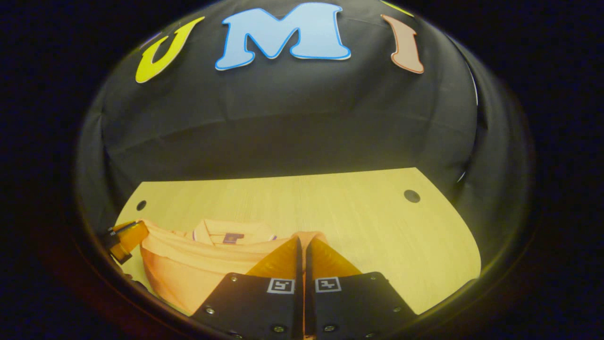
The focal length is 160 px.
**Any collar in view?**
yes

